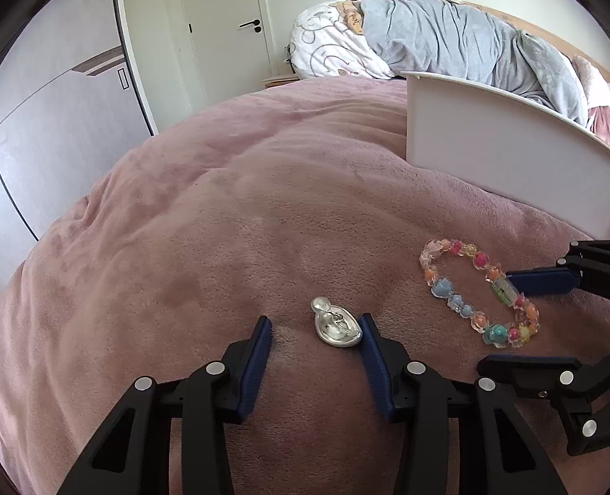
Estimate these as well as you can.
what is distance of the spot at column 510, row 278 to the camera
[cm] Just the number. 10.9
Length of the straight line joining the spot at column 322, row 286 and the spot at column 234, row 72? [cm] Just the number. 218.0
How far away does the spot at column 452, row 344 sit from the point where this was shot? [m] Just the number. 0.093
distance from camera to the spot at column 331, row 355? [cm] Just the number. 9.8
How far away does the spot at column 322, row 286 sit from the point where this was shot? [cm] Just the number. 12.3
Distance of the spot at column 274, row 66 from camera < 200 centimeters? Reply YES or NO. YES
